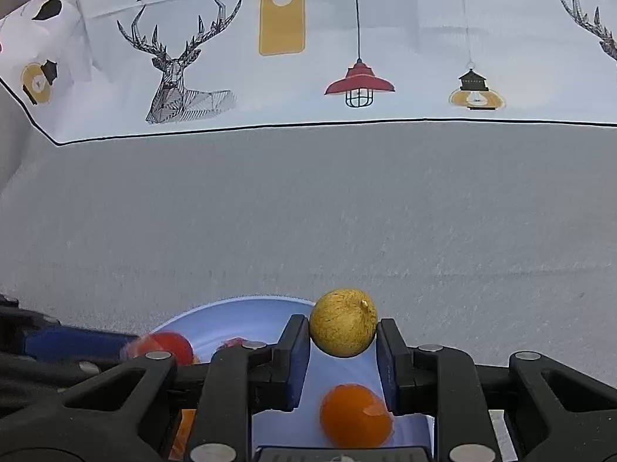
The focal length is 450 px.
Advising a photographer using on-camera flash on two matching objects: which risks being underexposed, the orange fruit at column 355, row 416 or the yellow round fruit at column 343, row 322? Answer: The orange fruit
With only the camera's flash lighting them and equally reflective surfaces, which should I tell someone will look brighter, the orange fruit at column 355, row 416 or the yellow round fruit at column 343, row 322? Answer: The yellow round fruit
